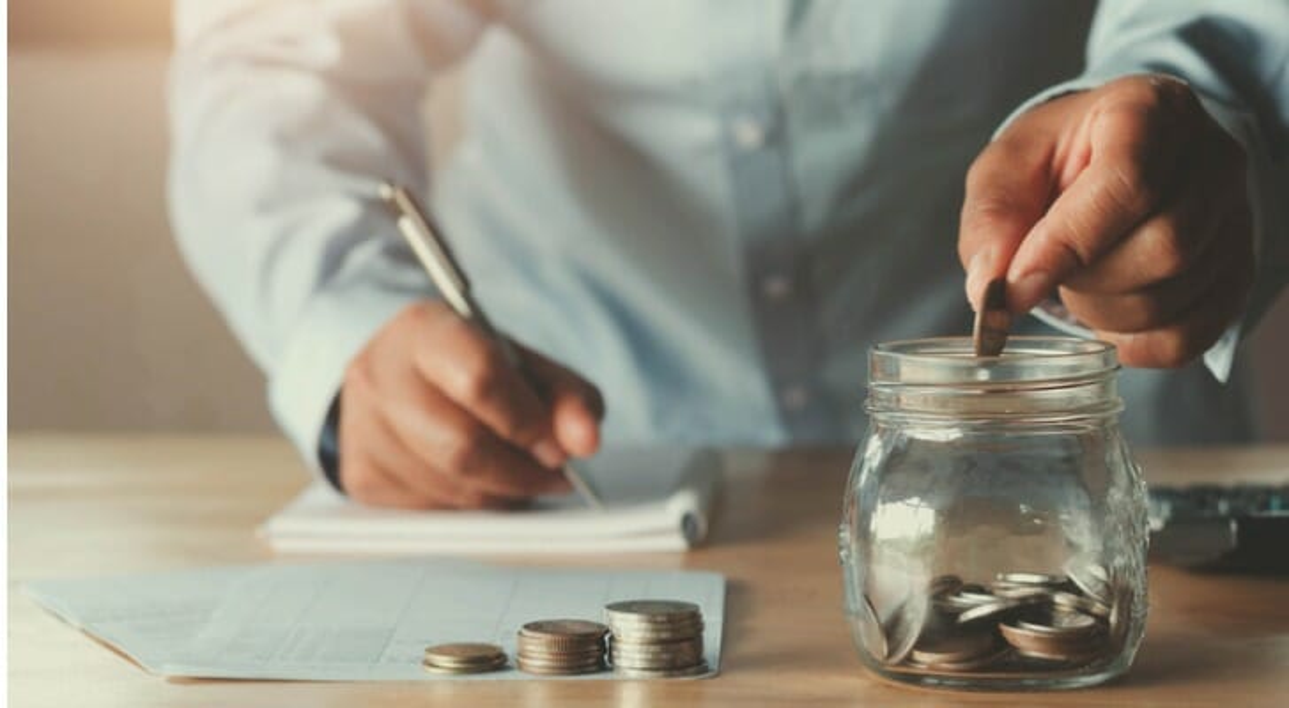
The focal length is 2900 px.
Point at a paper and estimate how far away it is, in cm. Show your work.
Position in the image: (353, 613)
Edge pixels: (34, 597), (719, 602)
Apparent size = √((719 - 34)² + (602 - 597)²) = 685 px
Physical size ≈ 22.9 cm
Depth = focal length × physical size / apparent size = 2900 × 22.9 / 685 = 96.9 cm
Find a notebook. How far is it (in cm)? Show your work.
Position in the image: (544, 526)
Edge pixels: (264, 537), (714, 494)
Apparent size = √((714 - 264)² + (537 - 494)²) = 452 px
Physical size ≈ 17.4 cm
Depth = focal length × physical size / apparent size = 2900 × 17.4 / 452 = 111.6 cm
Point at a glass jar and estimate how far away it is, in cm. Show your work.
Position in the image: (994, 517)
Edge pixels: (969, 340), (1001, 687)
Apparent size = √((1001 - 969)² + (687 - 340)²) = 348 px
Physical size ≈ 10.4 cm
Depth = focal length × physical size / apparent size = 2900 × 10.4 / 348 = 86.7 cm
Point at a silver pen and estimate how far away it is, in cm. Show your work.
Position in the image: (463, 296)
Edge pixels: (388, 183), (601, 505)
Apparent size = √((601 - 388)² + (505 - 183)²) = 386 px
Physical size ≈ 15.5 cm
Depth = focal length × physical size / apparent size = 2900 × 15.5 / 386 = 116.5 cm
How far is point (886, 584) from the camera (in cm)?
86.4
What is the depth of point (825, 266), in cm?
156.2
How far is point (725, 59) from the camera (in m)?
1.54
